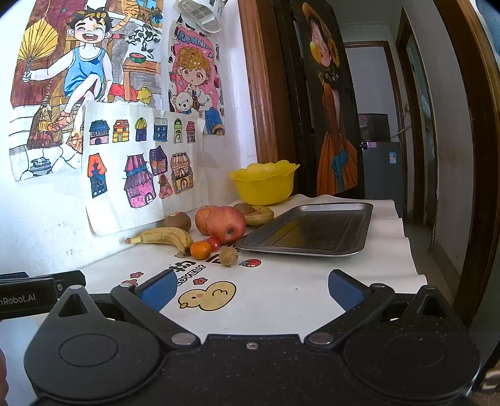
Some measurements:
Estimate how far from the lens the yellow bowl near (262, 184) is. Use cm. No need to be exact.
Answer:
63cm
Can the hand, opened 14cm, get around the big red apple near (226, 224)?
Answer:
Yep
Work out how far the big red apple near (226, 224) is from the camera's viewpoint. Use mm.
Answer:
388mm
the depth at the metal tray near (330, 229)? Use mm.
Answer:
425mm
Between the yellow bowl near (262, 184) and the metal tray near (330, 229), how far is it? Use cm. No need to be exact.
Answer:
26cm
